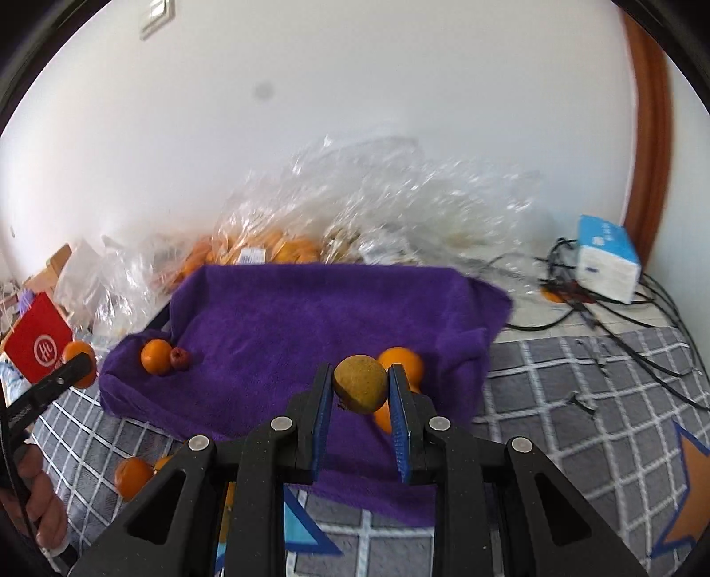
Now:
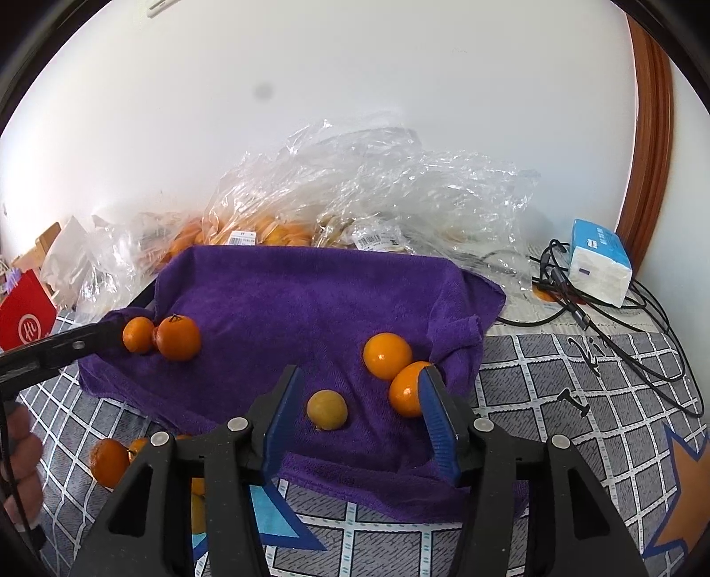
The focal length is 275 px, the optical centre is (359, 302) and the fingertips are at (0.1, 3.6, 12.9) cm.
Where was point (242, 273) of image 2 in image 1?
[254, 291]
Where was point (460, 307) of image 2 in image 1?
[467, 317]
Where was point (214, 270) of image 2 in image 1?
[226, 289]
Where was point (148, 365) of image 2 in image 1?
[167, 386]
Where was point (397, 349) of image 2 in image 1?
[407, 361]
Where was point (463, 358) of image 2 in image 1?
[471, 368]
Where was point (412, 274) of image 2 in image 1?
[419, 285]
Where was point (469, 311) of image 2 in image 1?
[476, 320]
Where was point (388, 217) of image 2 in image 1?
[394, 228]
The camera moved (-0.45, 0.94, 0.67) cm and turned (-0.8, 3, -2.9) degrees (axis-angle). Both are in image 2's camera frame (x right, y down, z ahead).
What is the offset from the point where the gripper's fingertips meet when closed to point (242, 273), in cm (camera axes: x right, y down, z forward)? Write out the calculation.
Same point in image 1: (254, 291)
Lens distortion: small
With the camera's turn undone = (254, 291) rotated by (0.8, -3, 2.9) degrees = (238, 281)
Shift in y = 281 − 273 = 8 px, too small to triangulate
Estimated depth ≈ 29.9 cm
Right of the camera ≈ -13.7 cm
Down from the camera ≈ -3.4 cm
From the fingertips = (right, down, depth) − fingertips = (-13.7, -3.4, 29.9) − (0.1, 3.6, 12.9) = (-13.8, -7.0, 17.0) cm
Between the fingers? no
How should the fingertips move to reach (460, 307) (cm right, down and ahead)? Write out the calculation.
Same point in image 1: (467, 317)
Lens distortion: too large to triangulate
Estimated depth ≈ 20.3 cm
Right of the camera ≈ 7.8 cm
Down from the camera ≈ 0.4 cm
From the fingertips = (right, down, depth) − fingertips = (7.8, 0.4, 20.3) − (0.1, 3.6, 12.9) = (7.7, -3.2, 7.4) cm
Between the fingers? no
